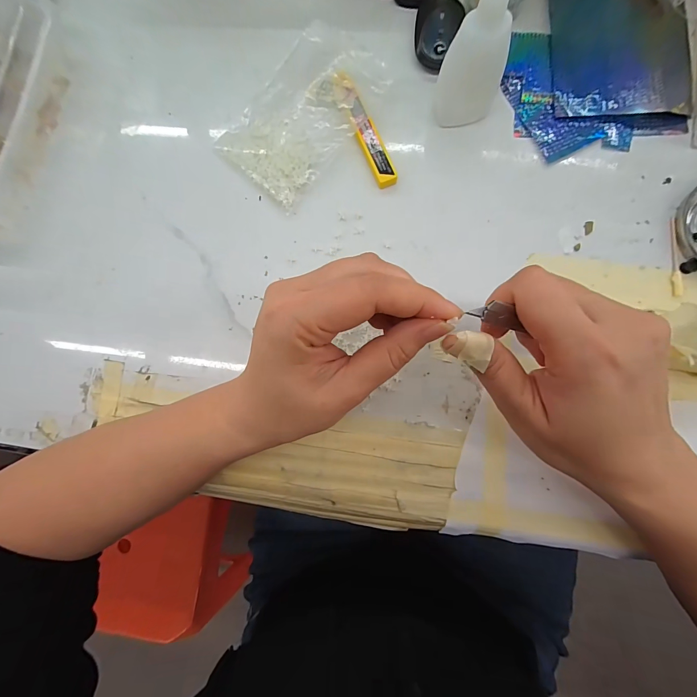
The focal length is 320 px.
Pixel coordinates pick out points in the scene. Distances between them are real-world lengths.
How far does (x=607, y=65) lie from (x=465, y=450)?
0.314m

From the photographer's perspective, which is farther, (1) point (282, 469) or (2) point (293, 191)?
(2) point (293, 191)

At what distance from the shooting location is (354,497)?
22.5cm

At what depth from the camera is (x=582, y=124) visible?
0.246 m

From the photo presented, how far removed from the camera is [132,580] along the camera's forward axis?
1.713 feet

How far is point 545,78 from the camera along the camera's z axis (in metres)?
0.252

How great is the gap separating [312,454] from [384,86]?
274 mm

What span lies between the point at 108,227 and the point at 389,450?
372mm

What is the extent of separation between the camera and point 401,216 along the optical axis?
0.824 ft

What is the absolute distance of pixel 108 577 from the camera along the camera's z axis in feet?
1.702

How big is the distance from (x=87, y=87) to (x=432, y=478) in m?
0.454

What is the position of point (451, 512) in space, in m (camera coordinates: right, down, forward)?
(0.071, 0.112, 0.222)

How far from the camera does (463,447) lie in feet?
0.746

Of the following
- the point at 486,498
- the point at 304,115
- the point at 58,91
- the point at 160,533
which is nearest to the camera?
the point at 486,498

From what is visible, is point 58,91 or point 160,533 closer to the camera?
point 58,91

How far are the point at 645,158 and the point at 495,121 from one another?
0.114 m

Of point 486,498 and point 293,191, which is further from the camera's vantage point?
point 293,191

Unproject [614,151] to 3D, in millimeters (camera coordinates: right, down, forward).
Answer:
(202, -149, 246)

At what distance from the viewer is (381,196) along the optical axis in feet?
0.830

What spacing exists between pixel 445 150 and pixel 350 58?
0.320 ft

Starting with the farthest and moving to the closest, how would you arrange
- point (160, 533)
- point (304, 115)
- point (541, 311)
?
1. point (160, 533)
2. point (304, 115)
3. point (541, 311)

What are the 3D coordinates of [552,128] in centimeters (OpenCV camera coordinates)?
(15.6, -16.8, 24.9)

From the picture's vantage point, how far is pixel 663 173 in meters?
0.241
